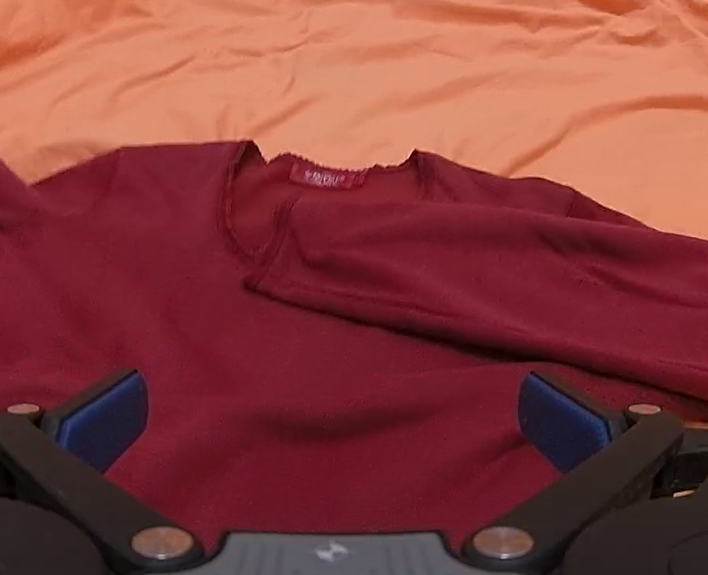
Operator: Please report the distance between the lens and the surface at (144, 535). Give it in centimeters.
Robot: 5.9 centimeters.
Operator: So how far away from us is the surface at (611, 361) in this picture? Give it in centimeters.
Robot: 25.9 centimeters.
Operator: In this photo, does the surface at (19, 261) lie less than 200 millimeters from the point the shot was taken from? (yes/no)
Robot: No.
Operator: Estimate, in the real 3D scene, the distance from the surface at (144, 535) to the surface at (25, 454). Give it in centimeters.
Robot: 2.7 centimeters.
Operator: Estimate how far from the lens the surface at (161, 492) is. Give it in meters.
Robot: 0.194 meters.
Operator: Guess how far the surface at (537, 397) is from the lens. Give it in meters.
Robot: 0.120 meters.
